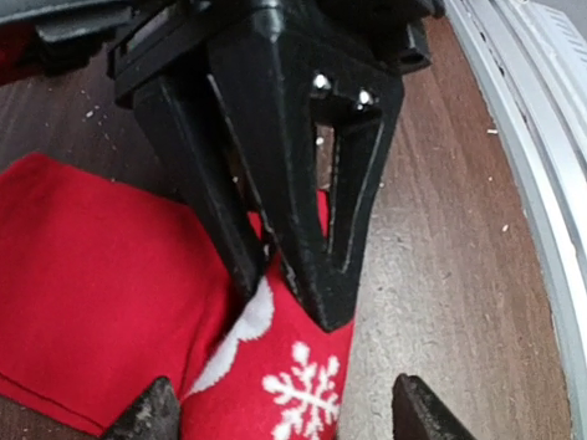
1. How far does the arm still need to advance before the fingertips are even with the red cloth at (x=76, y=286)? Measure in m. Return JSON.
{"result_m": 0.04}
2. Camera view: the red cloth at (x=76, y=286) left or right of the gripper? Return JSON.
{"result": "left"}
